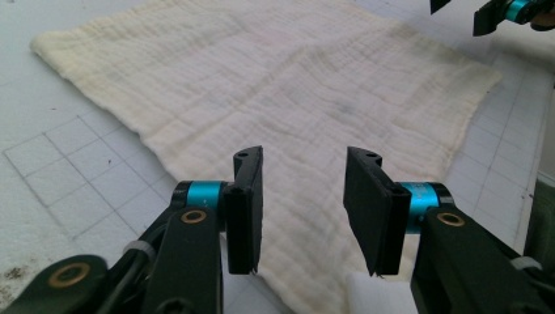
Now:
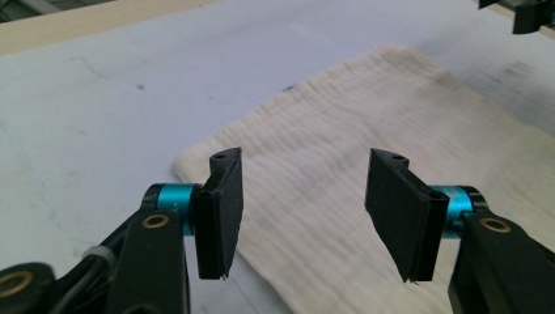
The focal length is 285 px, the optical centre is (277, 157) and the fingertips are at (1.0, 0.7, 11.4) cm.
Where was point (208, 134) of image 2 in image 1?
[73, 25]
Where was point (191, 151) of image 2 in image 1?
[53, 35]
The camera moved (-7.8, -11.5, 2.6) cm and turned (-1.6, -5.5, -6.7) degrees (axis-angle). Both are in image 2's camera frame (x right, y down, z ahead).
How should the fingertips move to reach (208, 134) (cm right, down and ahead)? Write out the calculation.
Match in image 1: (73, 25)
Lens distortion: small
Corrected for the turn = (73, 25) rotated by (1.6, 5.5, 6.7) degrees = (125, 3)
Disparity in y = 3 − 134 = -131 px
Pixels from centre = 3 − 157 = -154 px
Depth = (focal length × move down − pixels from centre × move ahead) ÷ disparity = (285 × (-11.5) − (-154) × 2.6) ÷ (-131) = (-3277.5 − (-400.4)) ÷ (-131) = -2877.1 ÷ (-131) = 22.0 cm
Right of the camera = (x − centre x) × depth ÷ focal length = (208 − 277) × 22.0 ÷ 285 = -5.3 cm
Down from the camera = (y − centre y) × depth ÷ focal length = (134 − 157) × 22.0 ÷ 285 = -1.8 cm
From the fingertips = (right, down, depth) − fingertips = (-5.3, -1.8, 22.0) − (1.0, 0.7, 11.4) = (-6.3, -2.5, 10.6) cm
Would the fingertips close on that exact spot? no
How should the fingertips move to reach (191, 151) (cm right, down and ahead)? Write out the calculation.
Match in image 1: (53, 35)
Lens distortion: small
Corrected for the turn = (53, 35) rotated by (1.6, 5.5, 6.7) degrees = (107, 11)
Disparity in y = 11 − 151 = -140 px
Pixels from centre = 11 − 157 = -146 px
Depth = (focal length × move down − pixels from centre × move ahead) ÷ disparity = (285 × (-11.5) − (-146) × 2.6) ÷ (-140) = (-3277.5 − (-379.6)) ÷ (-140) = -2897.9 ÷ (-140) = 20.7 cm
Right of the camera = (x − centre x) × depth ÷ focal length = (191 − 277) × 20.7 ÷ 285 = -6.2 cm
Down from the camera = (y − centre y) × depth ÷ focal length = (151 − 157) × 20.7 ÷ 285 = -0.4 cm
From the fingertips = (right, down, depth) − fingertips = (-6.2, -0.4, 20.7) − (1.0, 0.7, 11.4) = (-7.2, -1.1, 9.3) cm
Would the fingertips close on that exact spot? no
